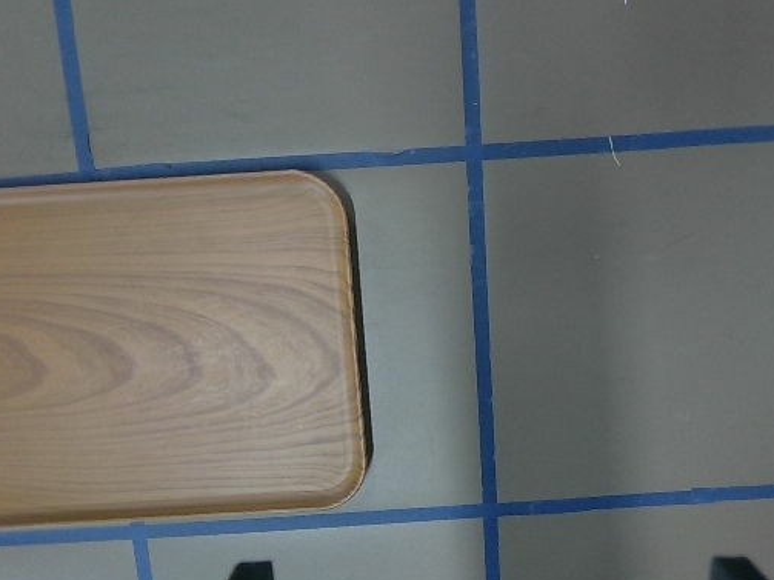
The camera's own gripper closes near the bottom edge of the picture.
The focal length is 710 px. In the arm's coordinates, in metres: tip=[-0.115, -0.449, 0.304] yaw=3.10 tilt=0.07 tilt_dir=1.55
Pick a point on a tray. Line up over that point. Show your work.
Tray: pixel (148, 353)
Spot straight below the gripper: (450, 327)
Gap right in the image ≈ -0.197 m
Gap up in the image ≈ -0.014 m
Image right, in the arm's axes = (cos(yaw), sin(yaw)) = (cos(3.10), sin(3.10)) = (-0.999, 0.042)
Image up, in the arm's axes = (-sin(yaw), cos(yaw)) = (-0.042, -0.999)
Move = gap right × image right + gap up × image up = -0.197 × (-0.999, 0.042) + (-0.014) × (-0.042, -0.999) = (0.197, 0.006) m
Target = tip + move = (-0.115, -0.449) + (0.197, 0.006) = (0.082, -0.443) m
Length of the move = √(0.197² + 0.006²) = 0.197 m
Lined up before the move (within 0.02 m)? 0.197 ≥ 0.02, so no
